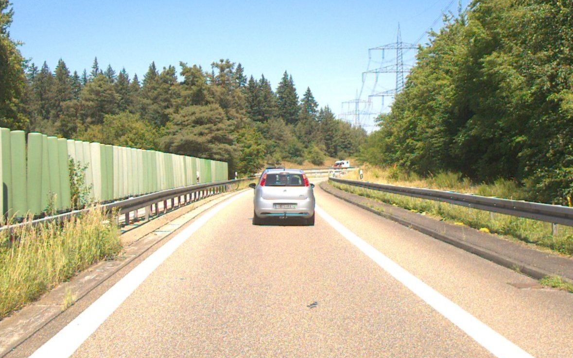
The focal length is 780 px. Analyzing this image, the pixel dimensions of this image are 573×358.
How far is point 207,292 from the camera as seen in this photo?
9.49m

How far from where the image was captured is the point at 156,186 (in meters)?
23.9

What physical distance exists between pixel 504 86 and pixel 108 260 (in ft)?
87.0

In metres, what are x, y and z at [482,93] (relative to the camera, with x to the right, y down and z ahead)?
(10.50, -4.36, 42.14)

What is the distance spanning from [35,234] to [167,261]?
115 inches

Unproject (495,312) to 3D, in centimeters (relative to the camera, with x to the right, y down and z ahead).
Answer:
(225, 136, 848)

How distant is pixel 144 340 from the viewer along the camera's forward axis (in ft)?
22.5

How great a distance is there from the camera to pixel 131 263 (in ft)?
39.9

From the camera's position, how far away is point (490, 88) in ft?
141

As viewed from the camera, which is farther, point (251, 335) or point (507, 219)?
point (507, 219)

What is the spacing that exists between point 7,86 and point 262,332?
3294 centimetres

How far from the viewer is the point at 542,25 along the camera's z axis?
25.3 metres

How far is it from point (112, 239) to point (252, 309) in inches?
224

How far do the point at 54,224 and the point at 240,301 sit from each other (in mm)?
2916

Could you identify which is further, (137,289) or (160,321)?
(137,289)

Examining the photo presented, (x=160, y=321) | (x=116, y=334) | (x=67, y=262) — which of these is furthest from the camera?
(x=67, y=262)

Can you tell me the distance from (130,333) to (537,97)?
71.5 ft

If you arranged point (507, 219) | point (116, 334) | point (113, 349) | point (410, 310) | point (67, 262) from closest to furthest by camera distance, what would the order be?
1. point (113, 349)
2. point (116, 334)
3. point (410, 310)
4. point (67, 262)
5. point (507, 219)

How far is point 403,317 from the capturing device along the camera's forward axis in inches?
316

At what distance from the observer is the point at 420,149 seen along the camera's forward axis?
66867 mm

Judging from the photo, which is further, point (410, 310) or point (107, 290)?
point (107, 290)

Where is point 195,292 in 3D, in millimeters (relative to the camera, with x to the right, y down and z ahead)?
(-1098, 1300, 9457)

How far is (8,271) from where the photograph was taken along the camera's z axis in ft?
27.6
